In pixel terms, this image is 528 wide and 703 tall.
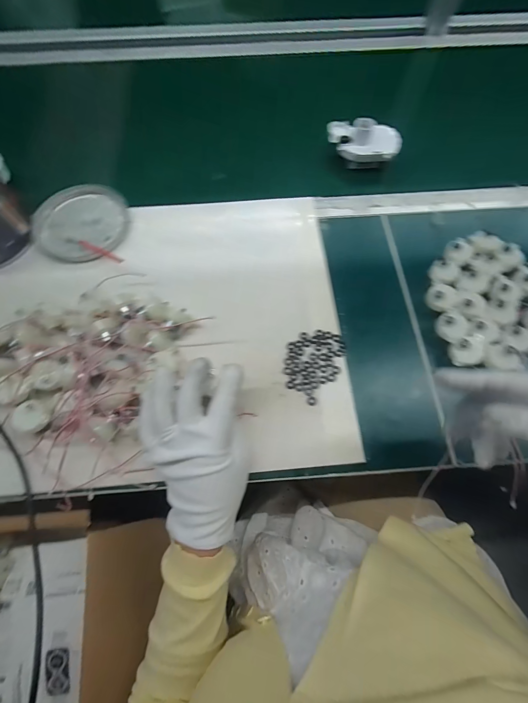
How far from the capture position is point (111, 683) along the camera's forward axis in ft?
0.98

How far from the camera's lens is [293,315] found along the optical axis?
38.6 cm

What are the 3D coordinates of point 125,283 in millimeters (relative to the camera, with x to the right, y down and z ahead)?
(-170, -83, 370)

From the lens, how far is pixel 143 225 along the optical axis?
42.4cm

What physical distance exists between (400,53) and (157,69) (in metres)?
0.54

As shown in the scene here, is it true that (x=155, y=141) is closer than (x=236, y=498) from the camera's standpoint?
No

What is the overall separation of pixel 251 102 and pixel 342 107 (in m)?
0.24

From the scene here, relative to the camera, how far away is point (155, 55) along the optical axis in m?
0.60

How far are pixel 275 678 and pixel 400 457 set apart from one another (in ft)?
0.69

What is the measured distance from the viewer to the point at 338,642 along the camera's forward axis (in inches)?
8.29

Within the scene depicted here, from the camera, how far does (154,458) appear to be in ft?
0.92

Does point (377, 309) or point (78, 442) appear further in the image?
point (377, 309)

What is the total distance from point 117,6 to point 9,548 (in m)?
1.81

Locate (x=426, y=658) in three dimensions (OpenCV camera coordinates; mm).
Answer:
(105, 200, 195)

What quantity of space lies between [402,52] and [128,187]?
70.3 cm

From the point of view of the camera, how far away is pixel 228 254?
419 mm

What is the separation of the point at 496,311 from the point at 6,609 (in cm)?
70.3

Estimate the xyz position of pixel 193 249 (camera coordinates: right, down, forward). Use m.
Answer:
(-0.096, -0.140, 0.412)

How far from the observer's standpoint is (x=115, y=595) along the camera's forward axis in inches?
13.11

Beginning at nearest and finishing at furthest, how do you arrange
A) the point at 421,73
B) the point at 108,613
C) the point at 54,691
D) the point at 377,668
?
the point at 377,668 → the point at 108,613 → the point at 54,691 → the point at 421,73

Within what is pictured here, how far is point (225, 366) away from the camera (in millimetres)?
300

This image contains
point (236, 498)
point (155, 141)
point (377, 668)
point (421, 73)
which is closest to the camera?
point (377, 668)

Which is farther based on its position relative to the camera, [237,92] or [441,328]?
[237,92]
